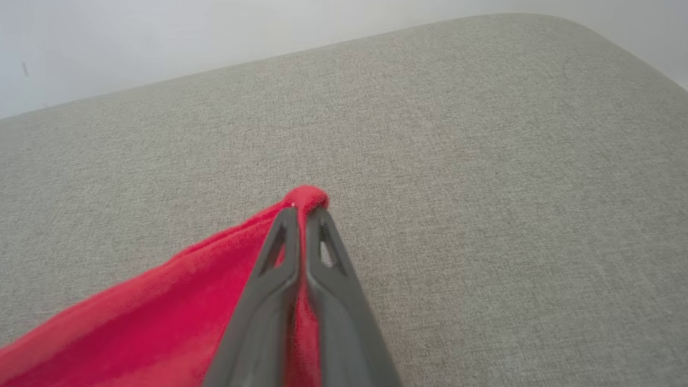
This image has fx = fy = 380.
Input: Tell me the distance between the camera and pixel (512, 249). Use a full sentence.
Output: The estimated depth of pixel (512, 249) from the camera is 6.9 in.
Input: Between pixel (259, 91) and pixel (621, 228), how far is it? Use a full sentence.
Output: Measured in 3D, the distance from pixel (621, 228) to pixel (259, 91) is 9.7 in.
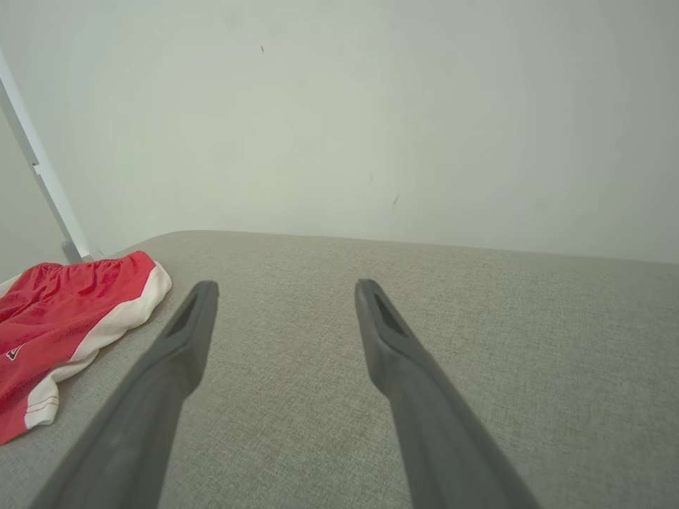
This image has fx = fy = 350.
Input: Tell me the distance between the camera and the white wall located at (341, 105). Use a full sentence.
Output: The estimated depth of the white wall located at (341, 105) from the camera is 19.4 in.
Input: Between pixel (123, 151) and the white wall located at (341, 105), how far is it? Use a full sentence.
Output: Measured in 3D, the distance from the white wall located at (341, 105) to pixel (123, 151) is 21.3 in.
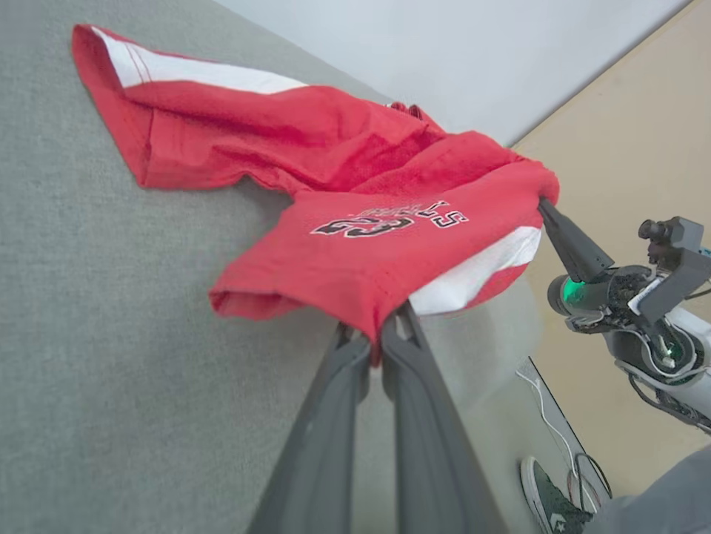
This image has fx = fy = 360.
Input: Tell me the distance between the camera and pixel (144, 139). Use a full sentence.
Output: The estimated depth of pixel (144, 139) from the camera is 8.8 in.
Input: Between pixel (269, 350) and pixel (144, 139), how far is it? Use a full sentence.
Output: Measured in 3D, the distance from pixel (144, 139) to pixel (269, 350) is 5.9 in.
